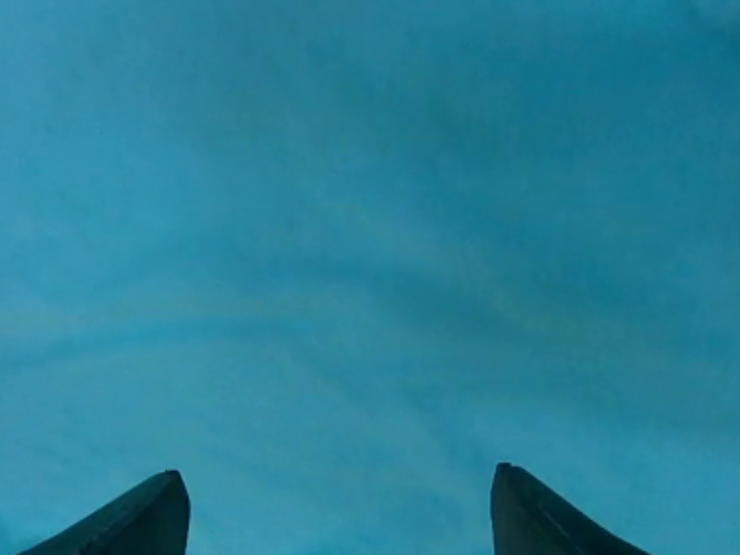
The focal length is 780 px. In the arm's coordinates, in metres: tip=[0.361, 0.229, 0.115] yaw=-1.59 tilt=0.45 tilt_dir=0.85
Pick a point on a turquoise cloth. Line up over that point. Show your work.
Turquoise cloth: at (325, 209)
Where the gripper would land: (447, 299)
Gap right in the picture ≈ -0.033 m
Gap up in the picture ≈ 0.021 m
Picture right, in the arm's axes = (cos(yaw), sin(yaw)) = (cos(-1.59), sin(-1.59)) = (-0.019, -1.000)
Picture up, in the arm's axes = (-sin(yaw), cos(yaw)) = (1.000, -0.019)
Move = gap right * picture right + gap up * picture up = -0.033 * (-0.019, -1.000) + 0.021 * (1.000, -0.019) = (0.022, 0.033) m
Target = tip + move = (0.361, 0.229) + (0.022, 0.033) = (0.383, 0.262) m
Distance to move = sqrt(0.022^2 + 0.033^2) = 0.040 m
Lined up before the move (within 0.02 m)? 0.040 >= 0.02, so no
